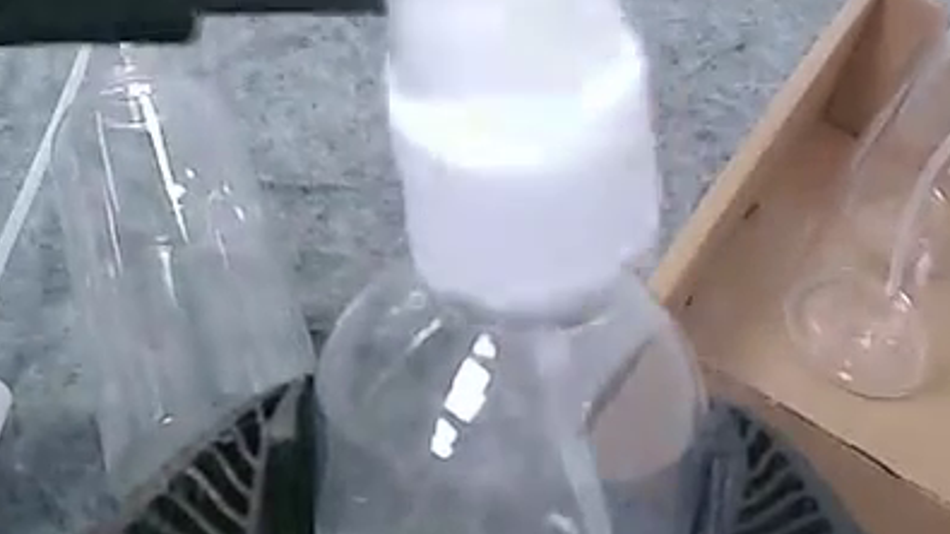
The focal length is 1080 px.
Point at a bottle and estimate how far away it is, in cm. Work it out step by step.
Location: (186, 294)
Edge pixels: (72, 279), (275, 240)
Size in the image = √((275 - 72)² + (279 - 240)²) = 207 px
True size ≈ 4.6 cm
Distance = focal length · true size / size in the image = 1080 · 4.6 / 207 = 24.0 cm
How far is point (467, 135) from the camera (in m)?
0.097
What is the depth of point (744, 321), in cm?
27.0
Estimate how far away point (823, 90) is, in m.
0.301
